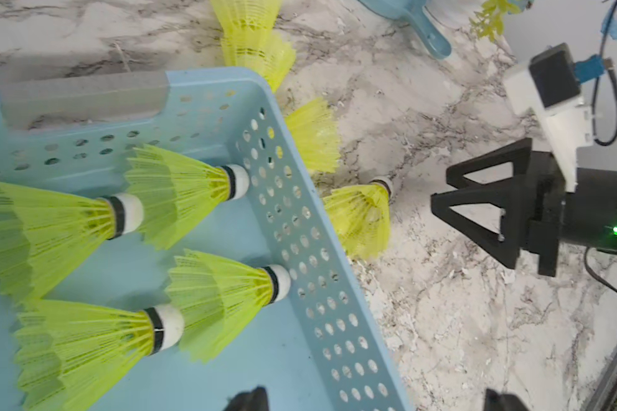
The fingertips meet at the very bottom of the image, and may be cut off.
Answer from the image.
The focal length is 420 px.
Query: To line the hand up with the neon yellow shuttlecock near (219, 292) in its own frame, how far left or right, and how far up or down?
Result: Left: 0.097 meters and down: 0.097 meters
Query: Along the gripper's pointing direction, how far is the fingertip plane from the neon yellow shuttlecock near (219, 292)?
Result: 0.143 meters
